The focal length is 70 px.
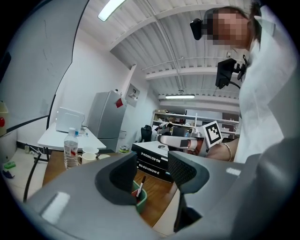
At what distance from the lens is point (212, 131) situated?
171 mm

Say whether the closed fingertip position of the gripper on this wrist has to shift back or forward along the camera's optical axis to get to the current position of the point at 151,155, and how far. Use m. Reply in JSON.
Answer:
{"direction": "forward", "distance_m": 0.343}

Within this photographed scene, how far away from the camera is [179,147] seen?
0.180 meters

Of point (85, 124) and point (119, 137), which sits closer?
point (85, 124)

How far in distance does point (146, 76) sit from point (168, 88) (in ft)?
3.714

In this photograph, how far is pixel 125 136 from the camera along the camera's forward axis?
2.082 metres

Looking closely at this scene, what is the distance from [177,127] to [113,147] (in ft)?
6.785

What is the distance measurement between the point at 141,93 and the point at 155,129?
1415 mm

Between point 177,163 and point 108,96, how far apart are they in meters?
1.338

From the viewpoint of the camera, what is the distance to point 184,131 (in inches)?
90.50

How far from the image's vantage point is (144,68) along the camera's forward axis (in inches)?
89.47

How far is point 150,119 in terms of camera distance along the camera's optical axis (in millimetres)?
3335

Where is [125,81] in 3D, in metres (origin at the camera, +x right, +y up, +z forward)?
(-0.765, 1.166, 1.986)

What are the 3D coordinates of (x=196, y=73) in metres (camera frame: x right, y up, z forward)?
(1.325, 1.321, 1.636)

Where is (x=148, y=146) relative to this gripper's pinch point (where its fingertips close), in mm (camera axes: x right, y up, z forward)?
(-30, -177, 474)

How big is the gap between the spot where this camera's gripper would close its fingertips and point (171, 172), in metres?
0.040

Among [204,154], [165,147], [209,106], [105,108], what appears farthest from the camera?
[209,106]

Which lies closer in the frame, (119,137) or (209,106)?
(119,137)

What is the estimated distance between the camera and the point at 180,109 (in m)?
3.680

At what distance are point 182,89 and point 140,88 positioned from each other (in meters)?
1.529

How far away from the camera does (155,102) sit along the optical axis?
3.698 m

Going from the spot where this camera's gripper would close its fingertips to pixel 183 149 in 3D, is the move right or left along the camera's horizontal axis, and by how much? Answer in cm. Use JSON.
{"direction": "right", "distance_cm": 8.7}

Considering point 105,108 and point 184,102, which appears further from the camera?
point 184,102

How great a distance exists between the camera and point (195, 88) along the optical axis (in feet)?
8.379

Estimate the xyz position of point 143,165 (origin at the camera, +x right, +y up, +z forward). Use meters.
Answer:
(-0.048, -0.329, 0.446)

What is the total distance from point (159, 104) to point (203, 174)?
4.059 metres

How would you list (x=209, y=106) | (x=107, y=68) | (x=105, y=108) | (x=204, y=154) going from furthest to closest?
(x=209, y=106) → (x=107, y=68) → (x=105, y=108) → (x=204, y=154)
